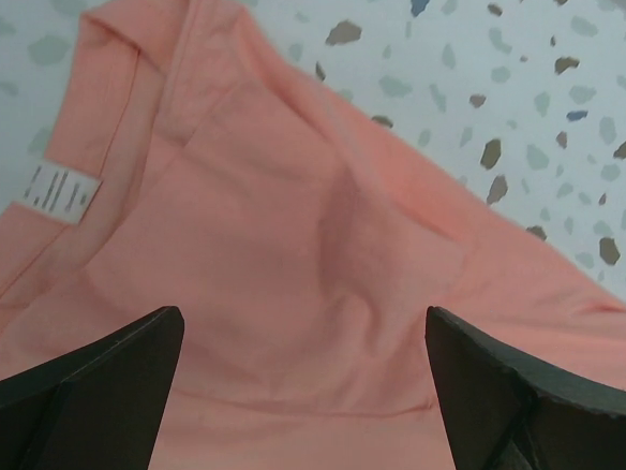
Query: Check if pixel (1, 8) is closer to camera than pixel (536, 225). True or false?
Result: true
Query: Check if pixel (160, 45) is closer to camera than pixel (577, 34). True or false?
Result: true
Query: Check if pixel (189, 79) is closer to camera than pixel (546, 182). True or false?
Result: true
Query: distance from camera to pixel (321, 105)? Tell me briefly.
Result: That's 9.4 inches.
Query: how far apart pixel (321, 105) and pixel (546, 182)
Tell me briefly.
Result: It comes to 6.1 inches.
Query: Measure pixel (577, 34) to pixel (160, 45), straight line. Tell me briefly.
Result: ~10.2 inches
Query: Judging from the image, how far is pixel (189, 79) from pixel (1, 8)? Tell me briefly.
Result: Best guess: 3.6 inches.
